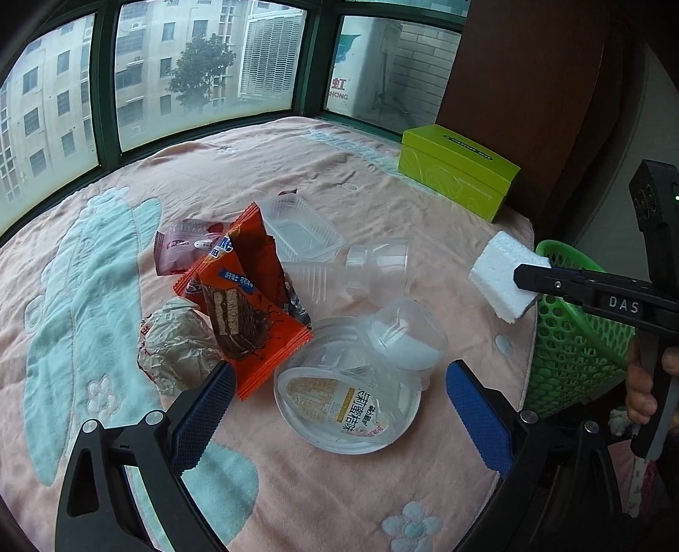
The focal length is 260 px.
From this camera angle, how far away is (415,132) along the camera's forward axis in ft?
1.357

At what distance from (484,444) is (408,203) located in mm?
359

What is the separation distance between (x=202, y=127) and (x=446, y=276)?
661 mm

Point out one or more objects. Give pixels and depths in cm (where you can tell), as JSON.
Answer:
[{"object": "orange snack wrapper", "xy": [245, 306], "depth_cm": 13.8}, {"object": "foam block", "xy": [501, 277], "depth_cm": 18.3}, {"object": "label", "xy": [339, 405], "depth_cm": 12.7}, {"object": "dark red wrapper", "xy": [185, 247], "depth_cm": 20.6}, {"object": "clear cup", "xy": [407, 336]}, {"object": "clear tray", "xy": [300, 230]}]

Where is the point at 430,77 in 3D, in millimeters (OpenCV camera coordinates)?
(428, -948, 926)

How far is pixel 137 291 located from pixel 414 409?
25.2 centimetres

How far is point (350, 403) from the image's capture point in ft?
0.411

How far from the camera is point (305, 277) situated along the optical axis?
0.238 meters

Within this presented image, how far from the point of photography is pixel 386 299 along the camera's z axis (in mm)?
234

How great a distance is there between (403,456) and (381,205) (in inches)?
12.25

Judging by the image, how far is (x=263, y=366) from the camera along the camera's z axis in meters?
0.140

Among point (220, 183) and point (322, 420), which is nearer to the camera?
point (322, 420)

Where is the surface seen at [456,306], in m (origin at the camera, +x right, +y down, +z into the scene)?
(0.116, 0.029, 0.243)

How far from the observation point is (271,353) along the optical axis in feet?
0.464

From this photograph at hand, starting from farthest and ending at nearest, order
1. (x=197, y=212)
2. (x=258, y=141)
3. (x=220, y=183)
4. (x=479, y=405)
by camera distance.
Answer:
(x=258, y=141) → (x=220, y=183) → (x=197, y=212) → (x=479, y=405)

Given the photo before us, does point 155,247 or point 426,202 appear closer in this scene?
point 155,247

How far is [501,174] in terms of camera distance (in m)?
0.344

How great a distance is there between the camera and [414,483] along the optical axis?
0.406 feet
